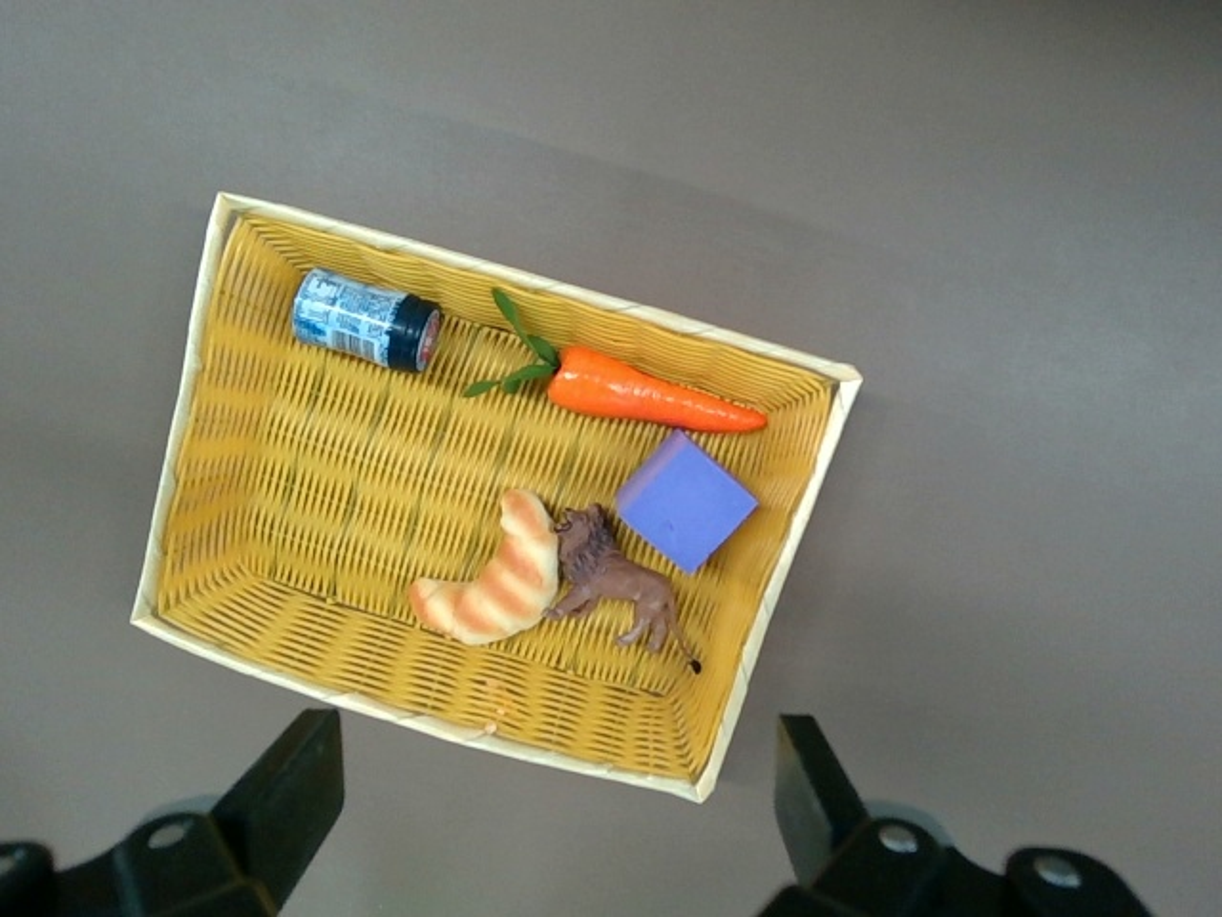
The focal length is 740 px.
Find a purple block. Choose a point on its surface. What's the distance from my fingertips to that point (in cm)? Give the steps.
Where the fingertips would meet: at (567, 730), depth ~ 16.4 cm
Purple block: at (684, 505), depth ~ 44.6 cm
Ahead = object depth - fingertip depth = 44.6 - 16.4 = 28.2 cm
Right of the fingertips ~ 5.2 cm
Down from the fingertips ~ -3.3 cm
Straight-line distance = sqrt(ahead**2 + right**2 + down**2) = sqrt(28.2**2 + 5.2**2 + (-3.3)**2) = 28.9 cm
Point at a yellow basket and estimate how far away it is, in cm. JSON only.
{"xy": [329, 478], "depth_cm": 51.0}
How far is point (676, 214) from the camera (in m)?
0.486
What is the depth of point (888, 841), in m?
0.103
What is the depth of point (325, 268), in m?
0.466
